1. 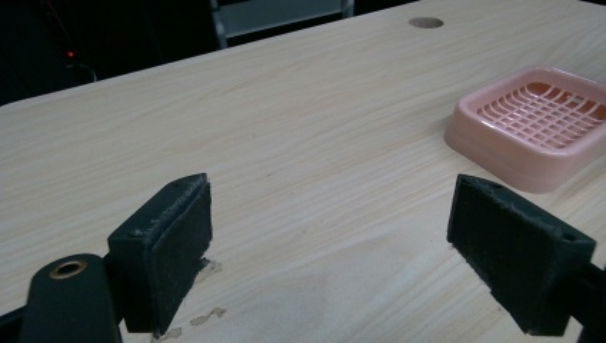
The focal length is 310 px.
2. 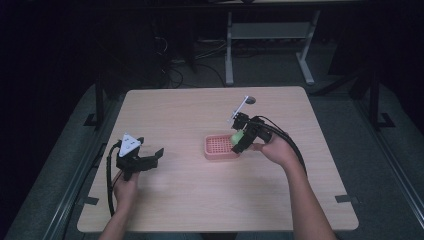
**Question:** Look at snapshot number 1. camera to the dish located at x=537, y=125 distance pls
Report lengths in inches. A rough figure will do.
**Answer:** 10

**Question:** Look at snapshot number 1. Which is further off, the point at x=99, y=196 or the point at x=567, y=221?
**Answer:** point at x=99, y=196

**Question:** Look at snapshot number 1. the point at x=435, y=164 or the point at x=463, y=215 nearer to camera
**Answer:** point at x=463, y=215

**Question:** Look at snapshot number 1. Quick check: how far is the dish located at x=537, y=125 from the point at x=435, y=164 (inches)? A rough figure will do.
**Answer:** 4

